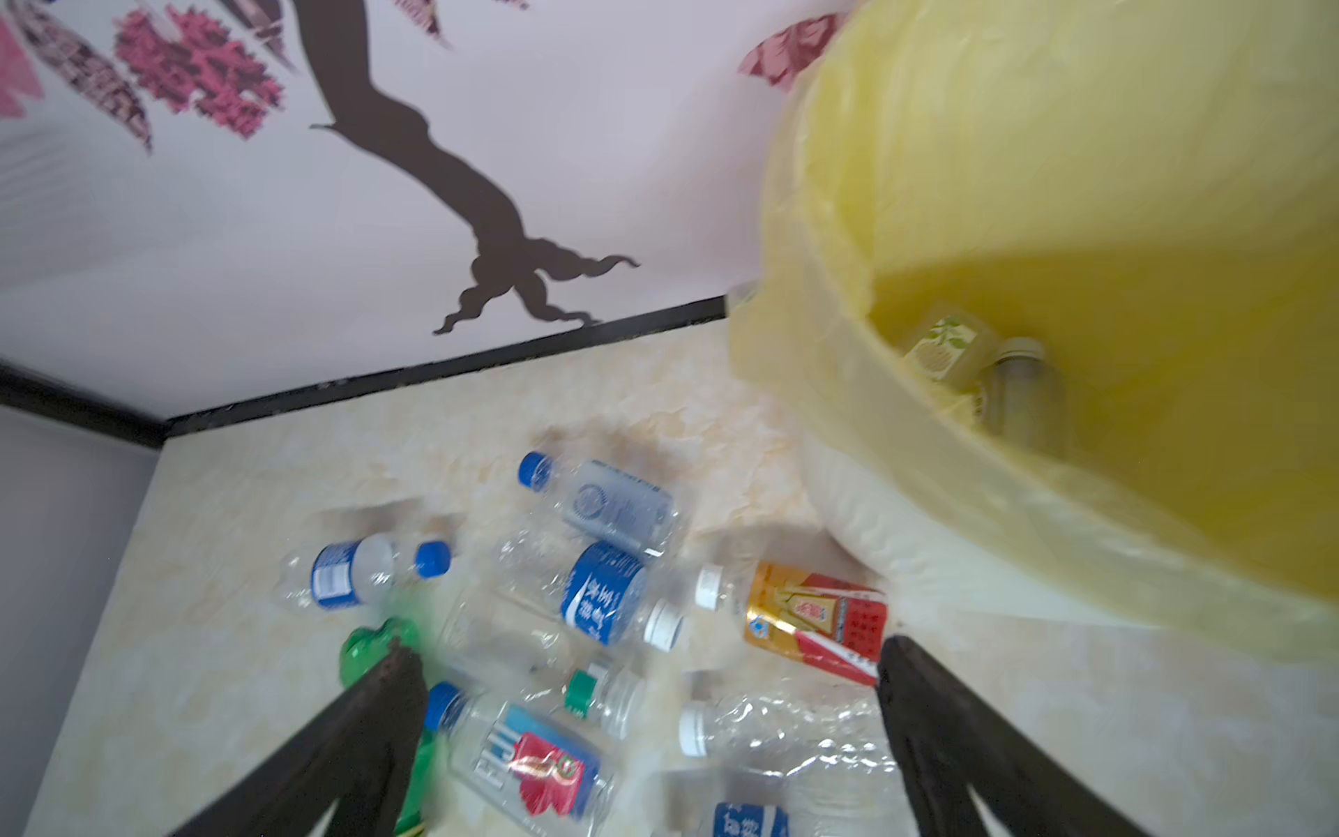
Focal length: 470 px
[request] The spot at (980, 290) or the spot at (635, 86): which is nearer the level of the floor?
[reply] spot at (980, 290)
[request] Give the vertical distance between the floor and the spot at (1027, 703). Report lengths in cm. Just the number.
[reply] 0.0
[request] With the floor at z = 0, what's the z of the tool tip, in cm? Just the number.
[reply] 32.0
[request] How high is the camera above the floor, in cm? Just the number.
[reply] 42.4
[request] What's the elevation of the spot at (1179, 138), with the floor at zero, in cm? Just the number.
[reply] 20.1
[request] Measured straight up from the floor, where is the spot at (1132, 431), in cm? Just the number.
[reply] 5.6
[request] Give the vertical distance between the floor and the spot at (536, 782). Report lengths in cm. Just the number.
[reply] 5.1
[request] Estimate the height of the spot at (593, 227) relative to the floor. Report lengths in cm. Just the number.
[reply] 9.9
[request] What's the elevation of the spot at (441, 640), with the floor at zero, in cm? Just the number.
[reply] 0.0
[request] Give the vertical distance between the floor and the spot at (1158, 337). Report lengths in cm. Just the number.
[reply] 10.6
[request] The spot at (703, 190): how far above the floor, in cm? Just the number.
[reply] 10.5
